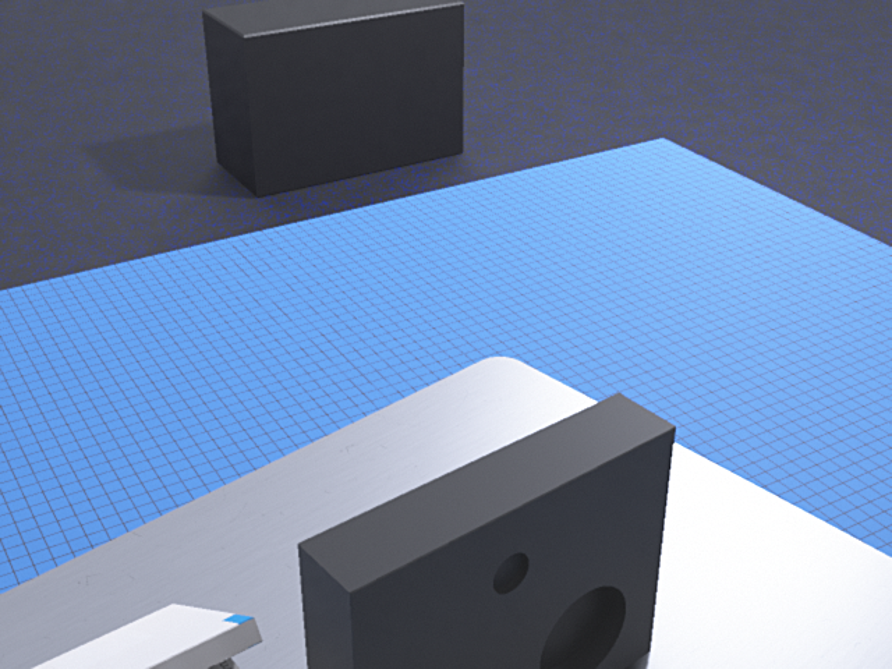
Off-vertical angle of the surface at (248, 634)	33°
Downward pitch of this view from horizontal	30°
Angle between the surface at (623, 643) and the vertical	1°
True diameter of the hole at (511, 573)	1.7 cm
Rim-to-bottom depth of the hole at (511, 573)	0.4 cm
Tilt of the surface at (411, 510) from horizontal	0°
